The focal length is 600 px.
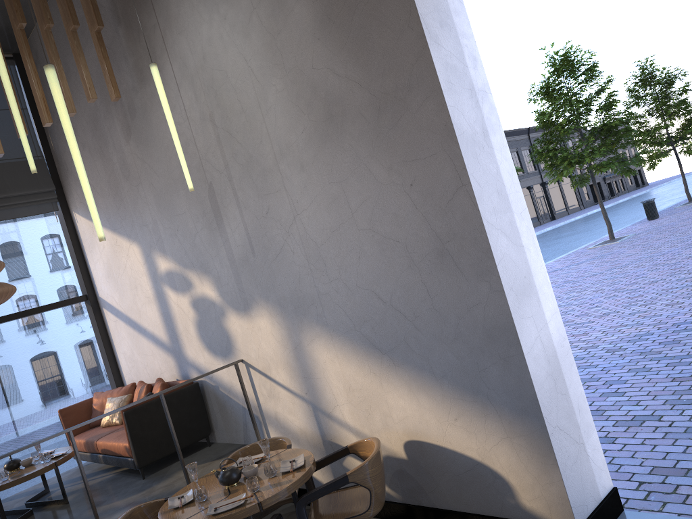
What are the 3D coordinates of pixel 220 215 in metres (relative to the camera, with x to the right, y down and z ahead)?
(-1.12, -0.39, 5.35)

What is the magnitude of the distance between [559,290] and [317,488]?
10692mm

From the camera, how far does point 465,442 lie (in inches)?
152

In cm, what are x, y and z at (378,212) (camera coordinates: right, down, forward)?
(22, -31, 397)

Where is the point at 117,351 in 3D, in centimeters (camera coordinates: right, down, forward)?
(-301, 121, 788)

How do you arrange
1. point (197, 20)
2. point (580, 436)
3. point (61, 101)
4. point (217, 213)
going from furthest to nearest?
point (217, 213)
point (197, 20)
point (580, 436)
point (61, 101)

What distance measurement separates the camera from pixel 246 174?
4.94 metres

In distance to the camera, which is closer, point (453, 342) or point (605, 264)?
point (453, 342)

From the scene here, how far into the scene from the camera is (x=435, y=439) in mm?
4059

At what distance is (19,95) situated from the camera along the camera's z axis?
25.8 ft

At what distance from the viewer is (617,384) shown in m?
6.15

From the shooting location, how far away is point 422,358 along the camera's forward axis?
3.98 metres

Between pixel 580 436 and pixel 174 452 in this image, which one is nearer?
pixel 580 436

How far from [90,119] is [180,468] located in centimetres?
401

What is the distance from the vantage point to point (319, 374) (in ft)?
15.8

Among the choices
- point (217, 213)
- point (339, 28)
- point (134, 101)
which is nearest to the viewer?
point (339, 28)

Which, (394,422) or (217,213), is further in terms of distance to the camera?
(217,213)

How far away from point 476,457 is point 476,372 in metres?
0.60

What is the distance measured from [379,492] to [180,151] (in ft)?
9.36

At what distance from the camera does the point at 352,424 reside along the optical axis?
15.3ft

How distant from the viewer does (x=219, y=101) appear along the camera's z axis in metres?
4.98

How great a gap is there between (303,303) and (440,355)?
135cm

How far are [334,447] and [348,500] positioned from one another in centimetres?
83
